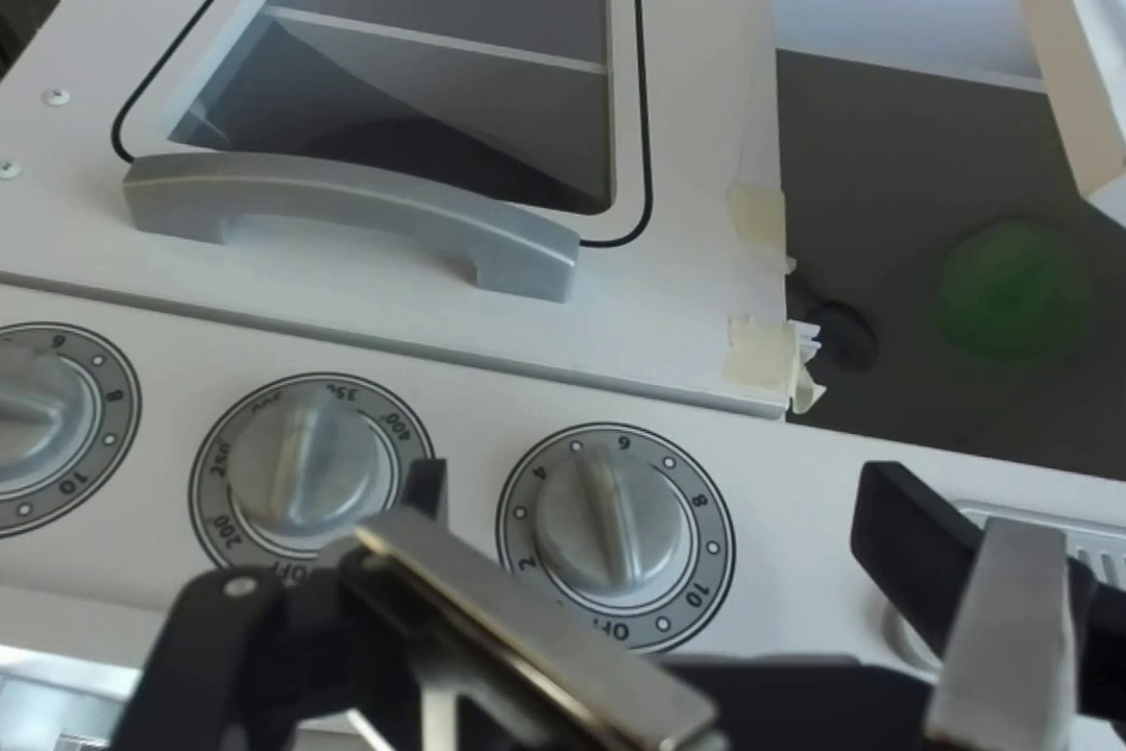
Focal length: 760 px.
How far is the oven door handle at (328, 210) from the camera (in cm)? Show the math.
True size: about 12.2 cm
Opposite edges: (126, 176), (578, 254)
Size in pixels = sqrt((578 - 126)^2 + (254 - 176)^2) = 459 px
Depth = focal length * true size / size in pixels = 760 * 12.2 / 459 = 20.2 cm
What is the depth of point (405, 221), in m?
0.200
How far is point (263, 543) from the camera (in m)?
0.178
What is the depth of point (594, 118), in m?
0.305
